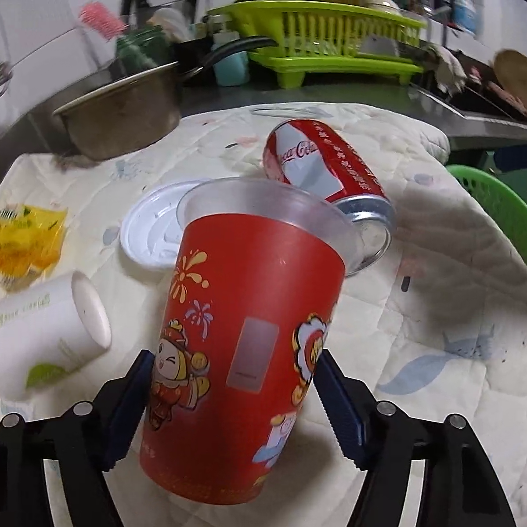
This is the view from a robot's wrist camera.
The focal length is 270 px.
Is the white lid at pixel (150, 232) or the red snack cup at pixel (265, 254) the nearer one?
The red snack cup.
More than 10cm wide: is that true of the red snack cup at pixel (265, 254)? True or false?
False.
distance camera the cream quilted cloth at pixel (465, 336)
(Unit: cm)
12.6cm from the camera.
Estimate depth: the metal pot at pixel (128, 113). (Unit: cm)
About 25.7cm from the camera.
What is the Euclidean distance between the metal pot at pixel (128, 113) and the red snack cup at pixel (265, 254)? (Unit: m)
Somewhere around 0.291m.
